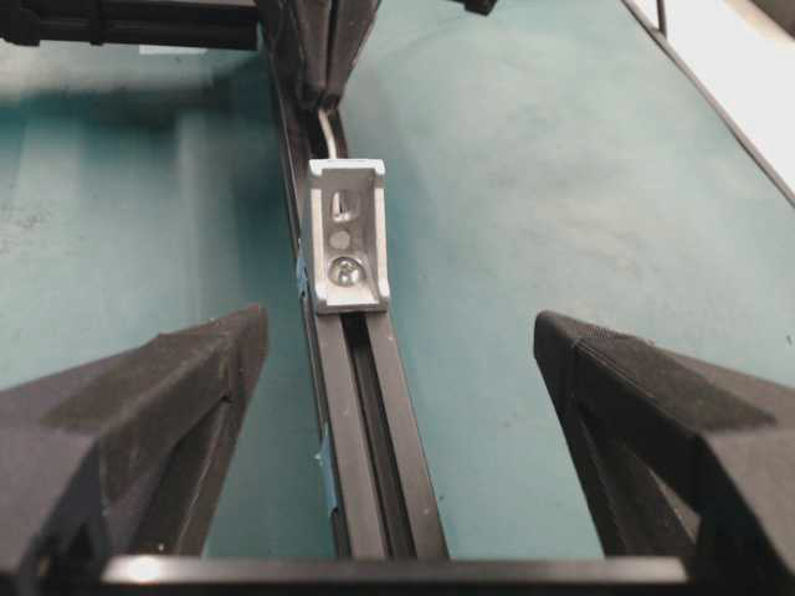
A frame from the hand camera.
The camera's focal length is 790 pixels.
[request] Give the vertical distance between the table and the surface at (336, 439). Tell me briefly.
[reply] It's 4 cm up.
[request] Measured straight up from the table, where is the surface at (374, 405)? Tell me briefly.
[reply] It's 3 cm up.
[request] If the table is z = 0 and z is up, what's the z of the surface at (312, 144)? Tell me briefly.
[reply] It's 3 cm up.
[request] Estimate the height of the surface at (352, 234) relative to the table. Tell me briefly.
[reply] It's 5 cm up.
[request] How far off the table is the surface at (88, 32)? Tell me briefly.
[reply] It's 2 cm up.
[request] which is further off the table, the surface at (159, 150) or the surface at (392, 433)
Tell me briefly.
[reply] It's the surface at (392, 433).
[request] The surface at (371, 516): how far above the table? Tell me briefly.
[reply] It's 4 cm up.
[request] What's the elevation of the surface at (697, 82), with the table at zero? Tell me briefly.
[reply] Its height is 0 cm.
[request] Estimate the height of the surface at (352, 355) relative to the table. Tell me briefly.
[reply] It's 3 cm up.
